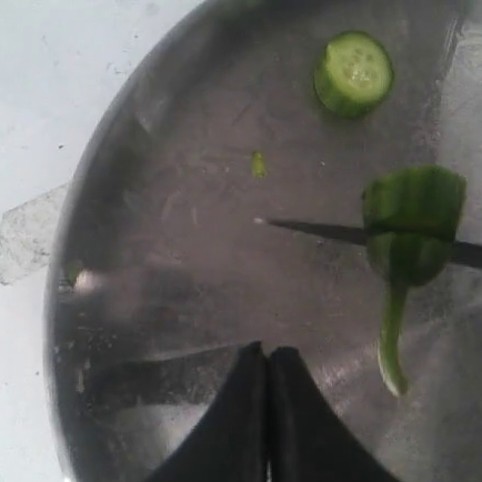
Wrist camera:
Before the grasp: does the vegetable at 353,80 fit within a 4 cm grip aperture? Yes
